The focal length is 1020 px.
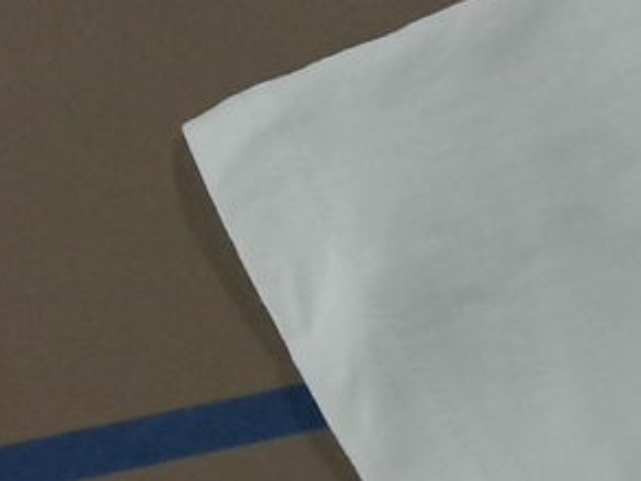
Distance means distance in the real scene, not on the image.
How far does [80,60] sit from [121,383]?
0.072 meters

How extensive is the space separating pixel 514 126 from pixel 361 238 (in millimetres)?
42

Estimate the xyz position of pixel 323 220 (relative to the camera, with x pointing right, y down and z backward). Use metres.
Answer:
(0.001, -0.004, -0.220)

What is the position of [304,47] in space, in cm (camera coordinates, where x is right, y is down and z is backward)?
(-0.4, -4.3, -22.9)

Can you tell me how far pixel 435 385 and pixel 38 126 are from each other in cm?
10.3

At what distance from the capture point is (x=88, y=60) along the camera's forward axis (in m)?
0.230

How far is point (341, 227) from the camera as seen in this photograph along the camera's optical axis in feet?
0.720

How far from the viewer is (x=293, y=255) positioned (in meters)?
0.219

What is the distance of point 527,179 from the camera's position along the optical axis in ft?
0.722

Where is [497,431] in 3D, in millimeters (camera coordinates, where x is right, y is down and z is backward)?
(36, 39, -210)

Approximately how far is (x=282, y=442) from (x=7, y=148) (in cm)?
8.7

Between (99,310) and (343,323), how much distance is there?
0.169 ft

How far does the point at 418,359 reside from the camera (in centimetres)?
21.4

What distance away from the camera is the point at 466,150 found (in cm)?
22.2

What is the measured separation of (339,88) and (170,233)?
0.159 ft

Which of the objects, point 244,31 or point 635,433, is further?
point 244,31

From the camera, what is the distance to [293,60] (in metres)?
0.228

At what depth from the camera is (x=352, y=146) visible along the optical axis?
0.223 meters

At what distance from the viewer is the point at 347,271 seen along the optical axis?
0.218m
